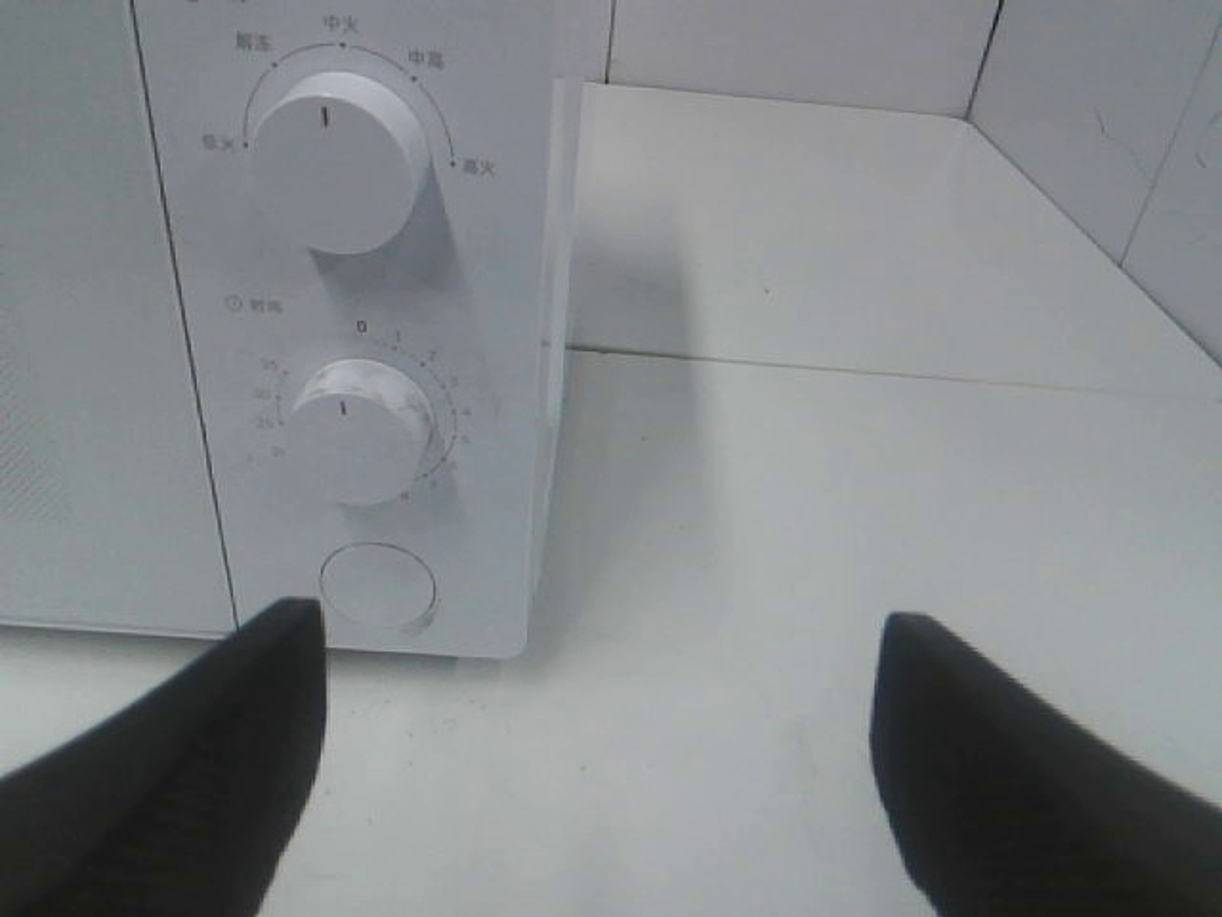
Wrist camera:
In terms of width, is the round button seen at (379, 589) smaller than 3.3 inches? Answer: yes
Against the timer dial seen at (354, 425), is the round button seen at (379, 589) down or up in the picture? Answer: down
